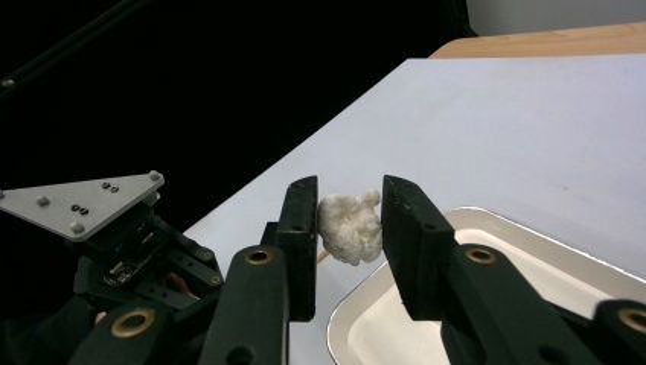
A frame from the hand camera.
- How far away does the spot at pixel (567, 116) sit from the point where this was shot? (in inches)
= 11.6
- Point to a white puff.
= (351, 225)
